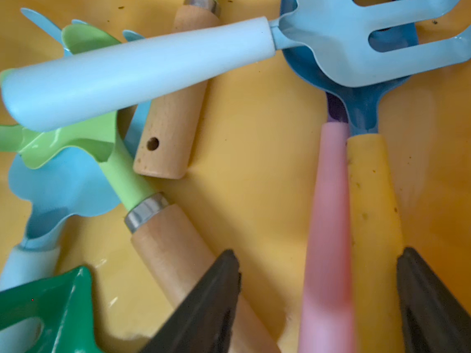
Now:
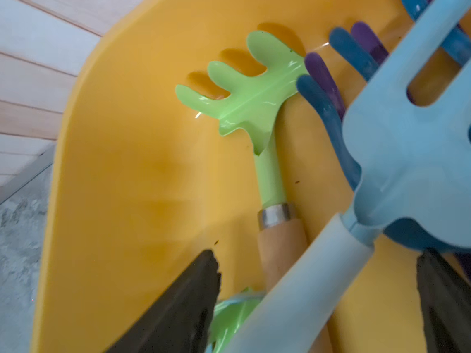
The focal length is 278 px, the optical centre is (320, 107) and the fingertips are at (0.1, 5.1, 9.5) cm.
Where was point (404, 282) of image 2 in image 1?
[275, 99]
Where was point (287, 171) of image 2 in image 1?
out of view
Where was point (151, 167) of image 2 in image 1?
out of view
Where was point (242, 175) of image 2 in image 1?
out of view
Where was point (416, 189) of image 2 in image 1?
[324, 40]
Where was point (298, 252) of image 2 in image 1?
[214, 25]
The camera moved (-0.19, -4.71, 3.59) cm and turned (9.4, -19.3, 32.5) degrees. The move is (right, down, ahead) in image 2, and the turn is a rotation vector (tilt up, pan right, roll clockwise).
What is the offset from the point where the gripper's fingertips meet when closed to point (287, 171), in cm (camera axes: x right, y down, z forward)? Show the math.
Same point in image 1: out of view, so can't triangulate
Depth ≈ 15.1 cm
Right of the camera ≈ -1.8 cm
Down from the camera ≈ 3.2 cm
Offset = (right, down, depth) - fingertips = (-1.8, 3.2, 15.1) - (0.1, 5.1, 9.5) = (-1.9, -1.9, 5.6) cm
Between the fingers? no
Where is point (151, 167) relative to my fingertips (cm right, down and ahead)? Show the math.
Same point in image 1: out of view, so can't triangulate
Depth ≈ 15.5 cm
Right of the camera ≈ -9.4 cm
Down from the camera ≈ 3.1 cm
Offset = (right, down, depth) - fingertips = (-9.4, 3.1, 15.5) - (0.1, 5.1, 9.5) = (-9.5, -2.0, 6.0) cm
Between the fingers? no
